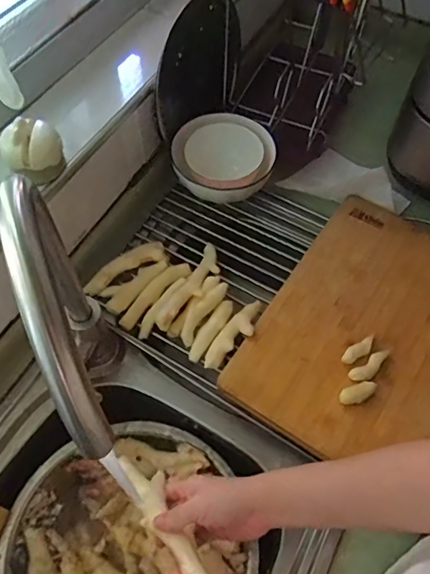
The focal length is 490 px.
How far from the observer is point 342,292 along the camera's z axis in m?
0.68

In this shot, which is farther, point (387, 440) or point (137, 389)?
point (137, 389)

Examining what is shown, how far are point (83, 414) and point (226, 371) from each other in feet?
1.10

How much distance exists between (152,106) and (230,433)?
459 mm

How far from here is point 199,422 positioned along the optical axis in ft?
2.07

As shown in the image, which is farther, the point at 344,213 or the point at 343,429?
the point at 344,213

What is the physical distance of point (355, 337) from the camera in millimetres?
643

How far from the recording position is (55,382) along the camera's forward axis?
0.914ft

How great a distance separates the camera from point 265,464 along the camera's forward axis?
60.5 centimetres

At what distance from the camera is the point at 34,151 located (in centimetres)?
54.7

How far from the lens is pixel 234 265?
0.72m

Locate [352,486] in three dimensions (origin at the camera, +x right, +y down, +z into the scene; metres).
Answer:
(0.124, 0.180, 0.445)

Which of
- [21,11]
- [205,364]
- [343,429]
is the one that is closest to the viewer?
[343,429]

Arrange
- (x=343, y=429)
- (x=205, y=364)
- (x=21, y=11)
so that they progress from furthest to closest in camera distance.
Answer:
(x=21, y=11)
(x=205, y=364)
(x=343, y=429)

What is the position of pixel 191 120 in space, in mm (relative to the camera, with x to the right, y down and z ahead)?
(-34, -240, 710)

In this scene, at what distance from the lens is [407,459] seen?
1.413 feet

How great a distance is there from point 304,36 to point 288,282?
47.0cm

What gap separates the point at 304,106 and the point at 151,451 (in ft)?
2.28

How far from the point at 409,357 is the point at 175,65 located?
509mm

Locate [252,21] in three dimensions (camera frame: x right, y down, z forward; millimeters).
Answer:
(68, -486, 897)

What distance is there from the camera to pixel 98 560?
1.934 feet

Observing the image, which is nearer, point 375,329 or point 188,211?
point 375,329

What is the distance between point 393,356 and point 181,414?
284 mm
